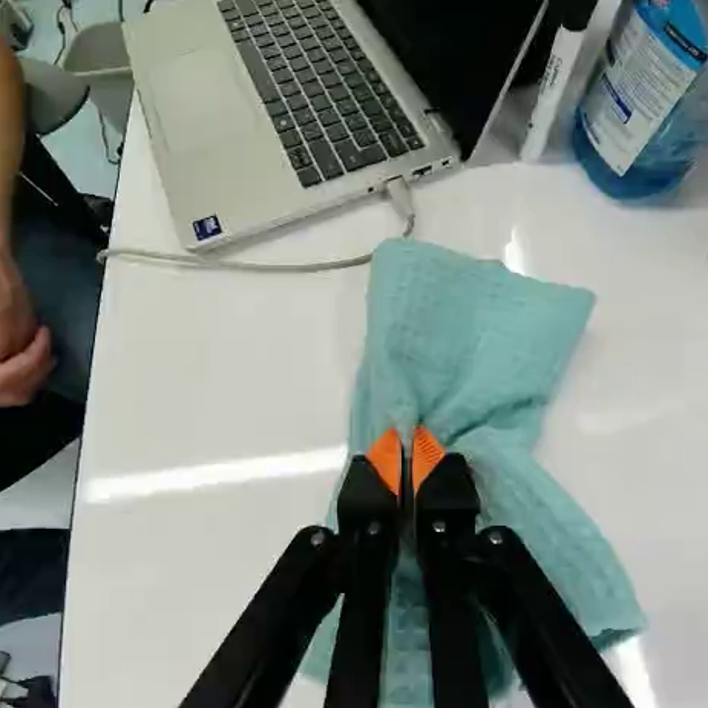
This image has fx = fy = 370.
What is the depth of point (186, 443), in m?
0.22
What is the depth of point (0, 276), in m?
0.38
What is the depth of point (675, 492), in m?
0.21
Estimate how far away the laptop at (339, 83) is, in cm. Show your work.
Physical size ≈ 29.6 cm
Edge pixels: (150, 136), (537, 28)
Size in pixels = sqrt((537 - 150)^2 + (136 - 28)^2) = 402 px
Depth = focal length * physical size / size in pixels = 370 * 29.6 / 402 = 27.2 cm
